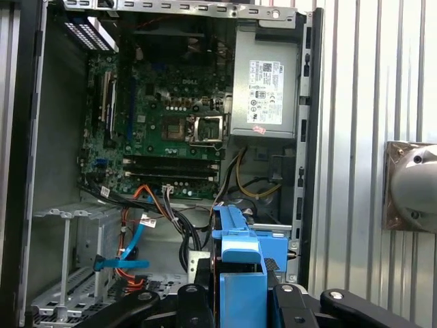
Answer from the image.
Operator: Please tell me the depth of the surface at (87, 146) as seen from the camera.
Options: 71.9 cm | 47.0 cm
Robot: 47.0 cm
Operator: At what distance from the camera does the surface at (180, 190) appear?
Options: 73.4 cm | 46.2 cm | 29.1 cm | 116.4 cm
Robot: 46.2 cm
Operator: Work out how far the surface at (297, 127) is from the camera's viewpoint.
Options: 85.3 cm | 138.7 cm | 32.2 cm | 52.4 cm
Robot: 32.2 cm
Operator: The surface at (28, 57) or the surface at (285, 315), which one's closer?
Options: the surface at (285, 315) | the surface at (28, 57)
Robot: the surface at (285, 315)
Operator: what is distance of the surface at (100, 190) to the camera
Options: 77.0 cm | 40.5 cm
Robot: 40.5 cm
